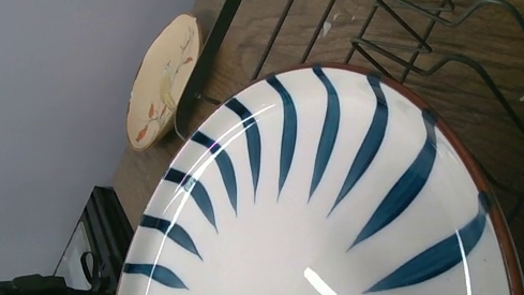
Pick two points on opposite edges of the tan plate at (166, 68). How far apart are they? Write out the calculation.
True size: about 20.1 cm
Edges: (136, 149), (186, 14)
Apparent size = sqrt((186 - 136)^2 + (149 - 14)^2) = 144 px
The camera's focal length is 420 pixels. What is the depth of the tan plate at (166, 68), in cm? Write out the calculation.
Distance from the camera = focal length * true size / apparent size = 420 * 20.1 / 144 = 58.6 cm
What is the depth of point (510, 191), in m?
0.226
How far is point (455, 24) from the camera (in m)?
0.280
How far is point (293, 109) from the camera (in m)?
0.169
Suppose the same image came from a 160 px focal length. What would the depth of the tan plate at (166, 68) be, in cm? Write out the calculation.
Distance from the camera = focal length * true size / apparent size = 160 * 20.1 / 144 = 22.3 cm
